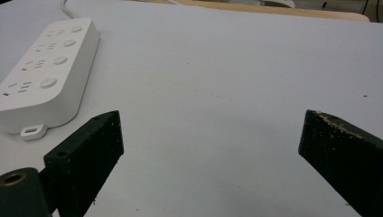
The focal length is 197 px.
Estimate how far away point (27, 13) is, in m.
0.461
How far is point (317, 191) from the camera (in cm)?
13.1
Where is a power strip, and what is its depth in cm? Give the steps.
Position in the image: (48, 73)
Edges: (16, 65), (84, 87)
Apparent size = √((84 − 16)² + (87 − 65)²) = 71 px
Actual size ≈ 7.7 cm
Depth = focal length × actual size / apparent size = 197 × 7.7 / 71 = 21.4 cm
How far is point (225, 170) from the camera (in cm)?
14.6
